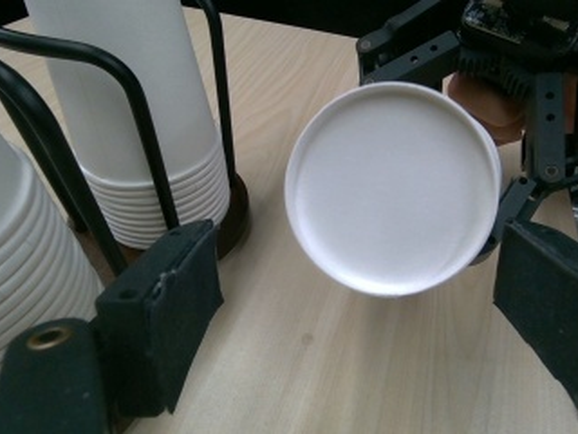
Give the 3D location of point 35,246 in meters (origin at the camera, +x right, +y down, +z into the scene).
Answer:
(-0.075, 0.009, 0.123)

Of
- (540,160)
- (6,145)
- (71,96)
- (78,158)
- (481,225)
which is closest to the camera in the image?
(481,225)

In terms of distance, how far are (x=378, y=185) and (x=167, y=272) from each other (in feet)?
0.186

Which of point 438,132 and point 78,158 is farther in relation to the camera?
point 78,158

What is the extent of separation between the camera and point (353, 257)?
0.106 meters

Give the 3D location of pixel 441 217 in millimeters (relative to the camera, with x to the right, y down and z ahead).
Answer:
(39, 0, 97)

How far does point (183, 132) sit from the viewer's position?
189 mm

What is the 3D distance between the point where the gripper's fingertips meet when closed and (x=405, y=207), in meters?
0.020

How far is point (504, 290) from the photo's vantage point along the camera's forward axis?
8.7cm

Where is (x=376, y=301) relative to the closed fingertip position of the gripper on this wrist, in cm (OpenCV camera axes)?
(3.1, 4.0, 10.5)

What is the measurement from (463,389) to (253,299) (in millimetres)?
116

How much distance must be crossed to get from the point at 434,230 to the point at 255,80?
0.335 meters

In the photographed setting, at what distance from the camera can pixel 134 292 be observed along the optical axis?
0.068 meters

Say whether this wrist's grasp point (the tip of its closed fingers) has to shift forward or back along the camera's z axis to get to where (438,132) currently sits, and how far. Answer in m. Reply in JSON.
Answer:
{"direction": "back", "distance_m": 0.018}

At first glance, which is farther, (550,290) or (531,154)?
(531,154)

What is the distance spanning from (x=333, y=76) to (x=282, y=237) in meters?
0.227

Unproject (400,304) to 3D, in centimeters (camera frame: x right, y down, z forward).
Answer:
(6.3, 4.9, 21.6)

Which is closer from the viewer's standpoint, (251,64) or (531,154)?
(531,154)

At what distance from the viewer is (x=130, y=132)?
176mm

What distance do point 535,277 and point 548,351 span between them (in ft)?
0.047

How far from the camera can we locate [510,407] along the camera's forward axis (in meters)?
0.176

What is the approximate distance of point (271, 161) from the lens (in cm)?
30.4

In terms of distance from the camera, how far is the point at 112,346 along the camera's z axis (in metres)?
0.067

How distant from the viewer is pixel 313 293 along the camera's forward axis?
22.1cm

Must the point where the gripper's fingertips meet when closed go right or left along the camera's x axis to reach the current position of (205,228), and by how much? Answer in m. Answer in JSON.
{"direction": "left", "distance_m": 0.039}

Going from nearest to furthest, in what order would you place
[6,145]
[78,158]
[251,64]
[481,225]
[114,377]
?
[114,377]
[481,225]
[6,145]
[78,158]
[251,64]

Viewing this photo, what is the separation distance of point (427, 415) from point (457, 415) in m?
0.015
